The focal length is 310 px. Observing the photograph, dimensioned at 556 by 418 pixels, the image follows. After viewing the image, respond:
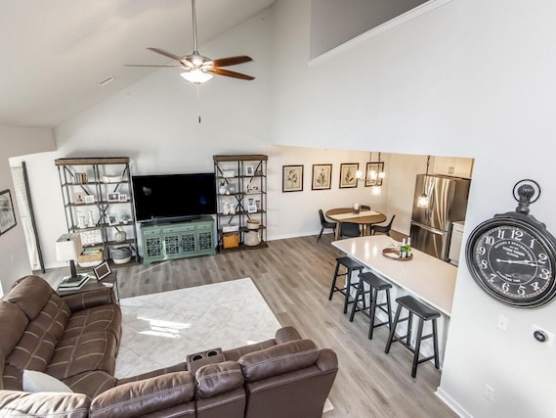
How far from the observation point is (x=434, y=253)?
7000mm

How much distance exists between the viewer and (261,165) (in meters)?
7.69

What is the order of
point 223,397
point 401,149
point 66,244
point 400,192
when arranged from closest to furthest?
point 223,397
point 401,149
point 66,244
point 400,192

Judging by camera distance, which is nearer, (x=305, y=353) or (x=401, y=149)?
(x=305, y=353)

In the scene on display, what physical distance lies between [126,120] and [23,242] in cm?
304

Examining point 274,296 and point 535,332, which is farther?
point 274,296

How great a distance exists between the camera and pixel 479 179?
2.68 metres

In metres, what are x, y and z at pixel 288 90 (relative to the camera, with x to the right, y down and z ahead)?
(0.22, -2.44, 6.46)

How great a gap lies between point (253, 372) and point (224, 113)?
6054 millimetres

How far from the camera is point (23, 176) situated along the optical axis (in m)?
5.97

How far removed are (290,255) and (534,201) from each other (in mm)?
5325

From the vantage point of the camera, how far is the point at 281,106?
6873 mm

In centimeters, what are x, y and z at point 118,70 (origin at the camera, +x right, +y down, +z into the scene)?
(-242, -209, 472)

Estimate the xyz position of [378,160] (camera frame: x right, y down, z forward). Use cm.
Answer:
(275, -134, 860)

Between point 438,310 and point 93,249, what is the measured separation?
5795 mm

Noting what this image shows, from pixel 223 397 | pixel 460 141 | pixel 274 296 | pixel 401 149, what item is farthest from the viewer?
pixel 274 296

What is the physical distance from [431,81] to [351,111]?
1392 mm

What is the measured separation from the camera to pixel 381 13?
218 inches

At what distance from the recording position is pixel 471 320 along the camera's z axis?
294 centimetres

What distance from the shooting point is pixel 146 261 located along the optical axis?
6.70 m

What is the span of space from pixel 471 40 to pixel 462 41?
0.28 feet

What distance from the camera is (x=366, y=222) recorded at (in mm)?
7473
